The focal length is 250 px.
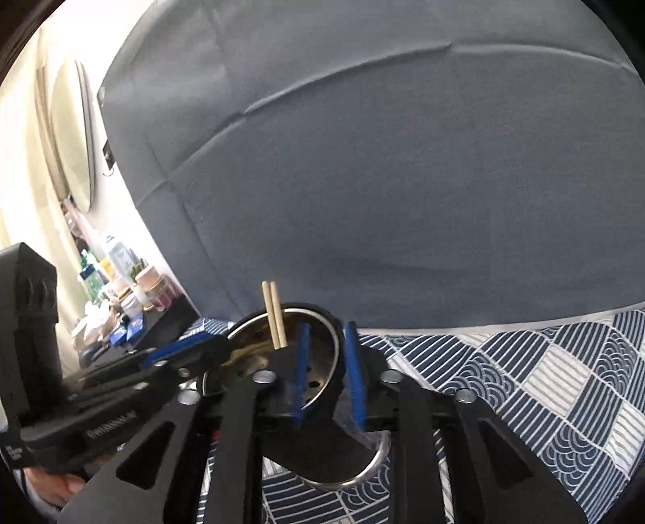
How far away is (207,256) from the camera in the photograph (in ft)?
1.290

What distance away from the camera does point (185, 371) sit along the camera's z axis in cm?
11.3

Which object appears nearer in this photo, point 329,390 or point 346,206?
point 329,390

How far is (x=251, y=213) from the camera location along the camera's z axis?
0.972 ft

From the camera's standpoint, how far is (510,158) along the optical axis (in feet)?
0.492

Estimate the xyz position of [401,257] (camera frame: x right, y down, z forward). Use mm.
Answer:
(84, -12, 255)

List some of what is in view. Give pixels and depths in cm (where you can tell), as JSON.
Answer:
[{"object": "blue patterned cloth", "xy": [544, 362]}, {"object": "holder", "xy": [323, 322], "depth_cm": 16.3}]

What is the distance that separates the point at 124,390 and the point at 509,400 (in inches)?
12.46

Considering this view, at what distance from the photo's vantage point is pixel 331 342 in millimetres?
154

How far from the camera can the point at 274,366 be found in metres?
0.088

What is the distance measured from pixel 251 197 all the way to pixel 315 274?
0.125 m

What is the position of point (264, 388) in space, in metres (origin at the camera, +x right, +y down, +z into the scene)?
(-0.018, 0.039, 0.072)

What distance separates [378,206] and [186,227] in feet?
1.043

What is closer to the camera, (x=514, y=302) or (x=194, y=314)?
(x=514, y=302)

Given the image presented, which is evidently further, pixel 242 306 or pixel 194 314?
pixel 194 314

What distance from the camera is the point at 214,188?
296mm

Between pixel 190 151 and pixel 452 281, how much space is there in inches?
14.29

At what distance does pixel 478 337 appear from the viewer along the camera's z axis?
0.860 feet
